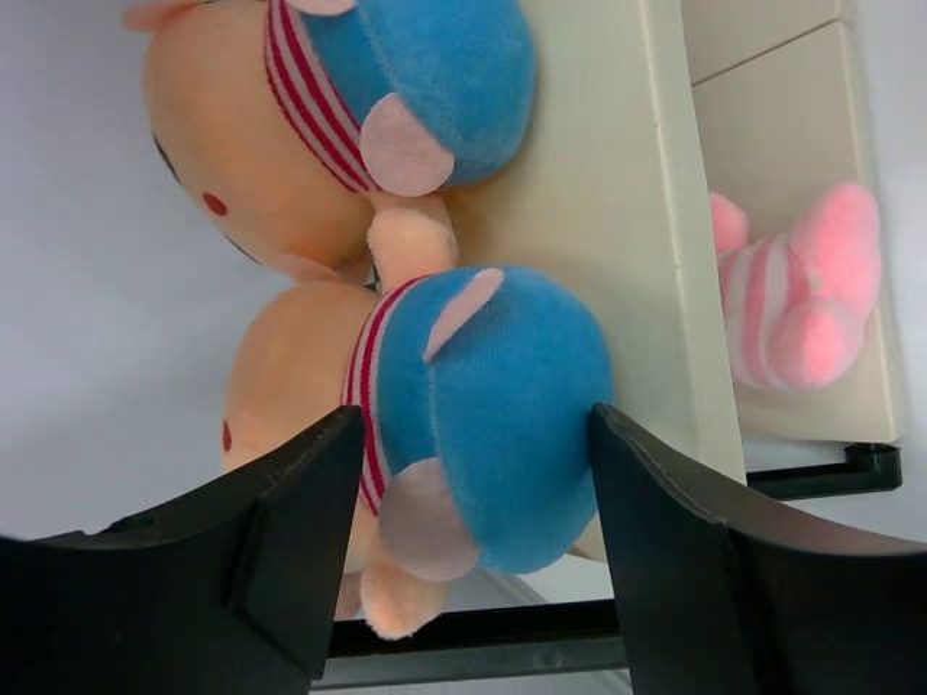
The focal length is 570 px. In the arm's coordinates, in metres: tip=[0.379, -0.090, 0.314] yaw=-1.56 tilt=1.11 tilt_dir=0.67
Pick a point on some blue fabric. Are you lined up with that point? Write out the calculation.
Blue fabric: at (503, 401)
Spot straight below the gripper: (474, 421)
Gap right in the picture: about 0.015 m
Gap up in the picture: about 0.008 m
Picture right, in the arm's axes = (cos(yaw), sin(yaw)) = (cos(-1.56), sin(-1.56)) = (0.011, -1.000)
Picture up, in the arm's axes = (-sin(yaw), cos(yaw)) = (1.000, 0.011)
Move = gap right * picture right + gap up * picture up = 0.015 * (0.011, -1.000) + 0.008 * (1.000, 0.011) = (0.008, -0.015) m
Target = tip + move = (0.379, -0.090) + (0.008, -0.015) = (0.387, -0.105) m
Length of the move = sqrt(0.008^2 + (-0.015)^2) = 0.017 m
Lined up (within 0.02 m)? 0.017 < 0.02, so yes
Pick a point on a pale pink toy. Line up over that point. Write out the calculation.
Pale pink toy: at (800, 290)
Spot straight below the gripper: (474, 421)
Gap right in the picture: about 0.000 m
Gap up in the picture: about 0.036 m
Picture right, in the arm's axes = (cos(yaw), sin(yaw)) = (cos(-1.56), sin(-1.56)) = (0.011, -1.000)
Picture up, in the arm's axes = (-sin(yaw), cos(yaw)) = (1.000, 0.011)
Move = gap right * picture right + gap up * picture up = 0.000 * (0.011, -1.000) + 0.036 * (1.000, 0.011) = (0.036, 0.000) m
Target = tip + move = (0.379, -0.090) + (0.036, 0.000) = (0.415, -0.090) m
Length of the move = sqrt(0.036^2 + 0.000^2) = 0.036 m
Lined up before the move (within 0.02 m)? 0.036 >= 0.02, so no
